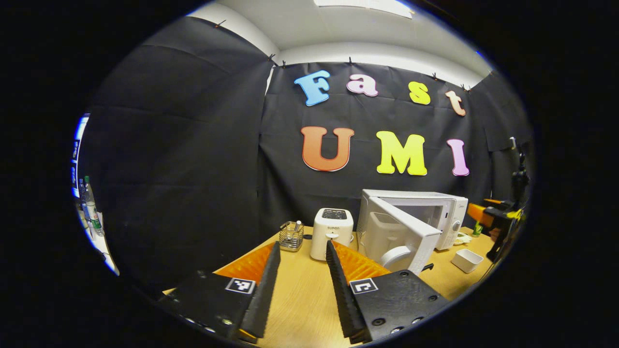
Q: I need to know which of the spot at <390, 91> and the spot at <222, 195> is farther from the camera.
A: spot at <390, 91>
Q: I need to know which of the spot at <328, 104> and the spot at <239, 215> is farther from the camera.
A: spot at <328, 104>
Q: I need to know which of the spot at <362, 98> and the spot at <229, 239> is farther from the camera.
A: spot at <362, 98>
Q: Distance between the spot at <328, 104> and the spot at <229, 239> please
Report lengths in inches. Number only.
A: 42.5
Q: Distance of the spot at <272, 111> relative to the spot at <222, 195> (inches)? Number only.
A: 25.3
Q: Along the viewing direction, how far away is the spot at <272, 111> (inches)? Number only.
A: 35.0
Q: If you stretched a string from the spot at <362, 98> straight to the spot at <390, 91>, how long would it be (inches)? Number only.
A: 9.4
